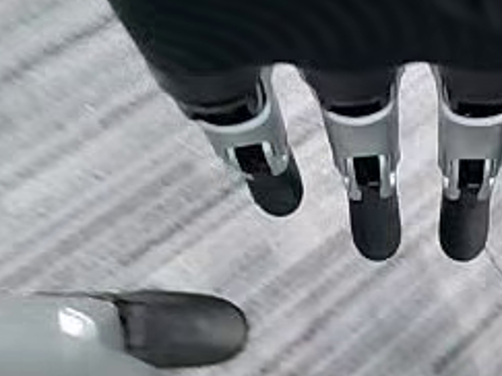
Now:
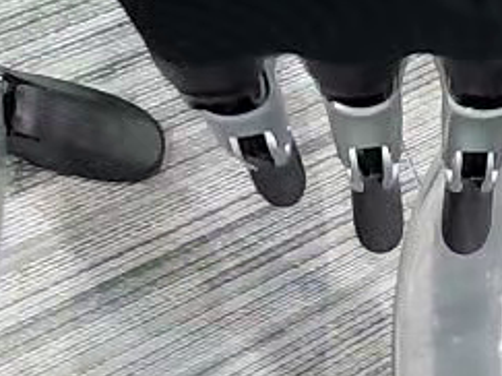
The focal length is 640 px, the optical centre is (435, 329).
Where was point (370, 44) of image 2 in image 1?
on the gripper
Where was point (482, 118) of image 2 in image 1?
on the gripper
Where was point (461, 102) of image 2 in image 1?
on the gripper
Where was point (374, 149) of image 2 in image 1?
on the gripper
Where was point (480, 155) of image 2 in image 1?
on the gripper
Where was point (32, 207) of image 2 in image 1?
out of view
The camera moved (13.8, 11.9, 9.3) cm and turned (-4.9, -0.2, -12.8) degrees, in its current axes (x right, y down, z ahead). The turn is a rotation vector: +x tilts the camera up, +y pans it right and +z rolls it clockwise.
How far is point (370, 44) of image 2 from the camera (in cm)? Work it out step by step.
In image 1: it moves with the camera, so can't triangulate
Depth by eye ≈ 7.9 cm
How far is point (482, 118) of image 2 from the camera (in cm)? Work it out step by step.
In image 1: it moves with the camera, so can't triangulate
Depth by eye ≈ 12.8 cm
